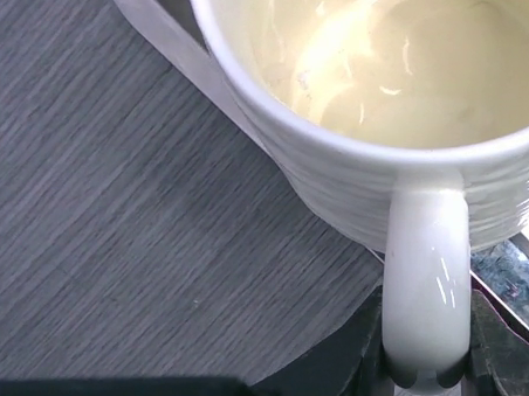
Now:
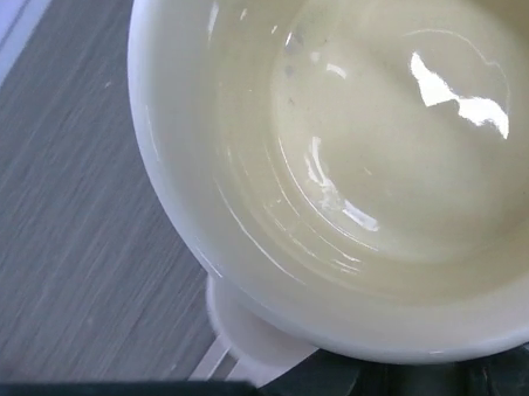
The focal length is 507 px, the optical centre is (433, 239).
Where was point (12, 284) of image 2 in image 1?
out of view
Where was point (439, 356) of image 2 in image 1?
moved
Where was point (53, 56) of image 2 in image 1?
out of view
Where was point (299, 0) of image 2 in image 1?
out of view
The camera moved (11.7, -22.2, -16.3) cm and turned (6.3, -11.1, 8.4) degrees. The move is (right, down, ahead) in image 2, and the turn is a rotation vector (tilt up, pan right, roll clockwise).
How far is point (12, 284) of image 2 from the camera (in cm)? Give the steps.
In image 1: out of view, so can't triangulate
Estimated depth: about 37.5 cm
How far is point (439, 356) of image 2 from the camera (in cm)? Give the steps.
In image 1: it moved, so can't triangulate
Estimated depth: about 9.0 cm
